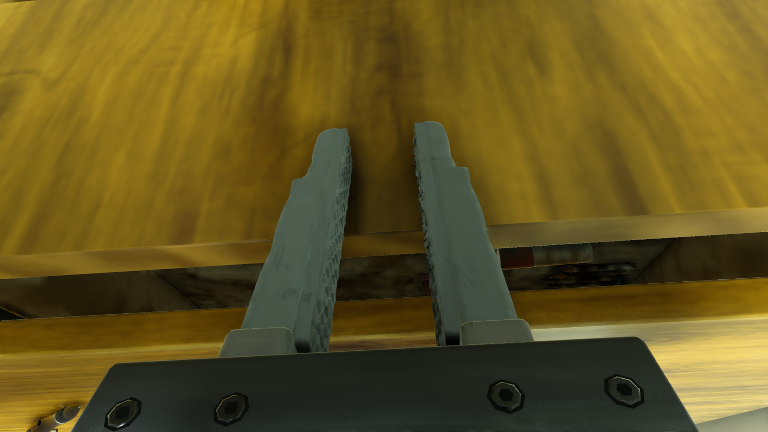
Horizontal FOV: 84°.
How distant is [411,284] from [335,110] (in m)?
0.394

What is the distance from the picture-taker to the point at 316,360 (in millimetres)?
63

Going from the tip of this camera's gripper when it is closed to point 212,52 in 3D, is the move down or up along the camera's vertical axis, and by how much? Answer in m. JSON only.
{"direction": "up", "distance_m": 0.057}

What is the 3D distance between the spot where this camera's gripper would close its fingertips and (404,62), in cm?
6.0

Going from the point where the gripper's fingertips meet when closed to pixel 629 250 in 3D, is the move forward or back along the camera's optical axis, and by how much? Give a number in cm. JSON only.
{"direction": "forward", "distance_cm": 32.6}

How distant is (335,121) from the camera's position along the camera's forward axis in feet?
0.610

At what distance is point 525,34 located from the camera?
0.208m

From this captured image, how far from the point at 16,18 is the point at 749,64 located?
0.387 meters

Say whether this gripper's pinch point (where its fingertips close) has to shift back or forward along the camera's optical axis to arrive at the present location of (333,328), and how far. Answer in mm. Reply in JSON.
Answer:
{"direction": "forward", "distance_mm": 24}

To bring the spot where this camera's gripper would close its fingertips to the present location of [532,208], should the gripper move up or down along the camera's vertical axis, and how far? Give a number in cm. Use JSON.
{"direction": "down", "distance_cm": 2.5}

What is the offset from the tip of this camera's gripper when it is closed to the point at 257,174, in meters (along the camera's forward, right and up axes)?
(0.007, -0.051, -0.011)

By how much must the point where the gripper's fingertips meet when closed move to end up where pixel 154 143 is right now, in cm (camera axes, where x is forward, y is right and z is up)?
(2.1, -10.0, 0.4)

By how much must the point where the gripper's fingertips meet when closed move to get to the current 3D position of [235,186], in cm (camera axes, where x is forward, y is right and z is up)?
(0.4, -5.9, -1.6)

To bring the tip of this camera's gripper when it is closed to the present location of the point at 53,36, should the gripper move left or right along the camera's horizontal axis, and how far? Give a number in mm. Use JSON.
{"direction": "left", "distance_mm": 185}

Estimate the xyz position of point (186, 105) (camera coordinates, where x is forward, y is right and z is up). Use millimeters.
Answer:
(199, -92, 52)

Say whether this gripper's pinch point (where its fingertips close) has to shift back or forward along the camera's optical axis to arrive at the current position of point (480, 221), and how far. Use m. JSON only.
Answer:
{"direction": "back", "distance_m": 0.061}

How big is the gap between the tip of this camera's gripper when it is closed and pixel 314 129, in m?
0.036

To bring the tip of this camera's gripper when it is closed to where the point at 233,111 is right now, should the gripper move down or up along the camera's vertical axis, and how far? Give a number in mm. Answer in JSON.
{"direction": "up", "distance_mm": 20}

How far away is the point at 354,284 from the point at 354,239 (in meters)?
0.402

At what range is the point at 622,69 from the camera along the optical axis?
190 millimetres
